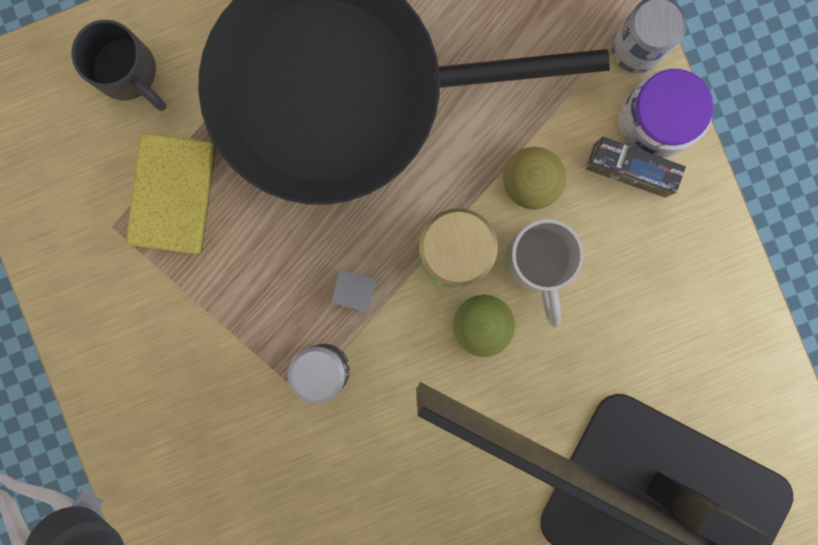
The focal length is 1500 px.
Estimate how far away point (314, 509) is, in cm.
152.2
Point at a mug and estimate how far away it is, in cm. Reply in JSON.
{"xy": [113, 60], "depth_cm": 152.9}
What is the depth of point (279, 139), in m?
1.524
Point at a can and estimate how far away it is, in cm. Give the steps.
Location: (319, 373)
Edge pixels: (306, 348), (331, 398)
Span in the image = sqrt((331 - 306)^2 + (398 - 348)^2) = 56 px
True span ≈ 5.2 cm
Distance from the camera = focal length * true span / span in the image = 1500 * 5.2 / 56 = 139.3 cm
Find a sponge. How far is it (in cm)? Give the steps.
Location: (170, 193)
Edge pixels: (163, 249), (178, 137)
Span in the image = sqrt((178 - 163)^2 + (249 - 137)^2) = 113 px
True span ≈ 11.3 cm
Distance from the camera = focal length * true span / span in the image = 1500 * 11.3 / 113 = 150.0 cm
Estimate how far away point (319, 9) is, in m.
1.527
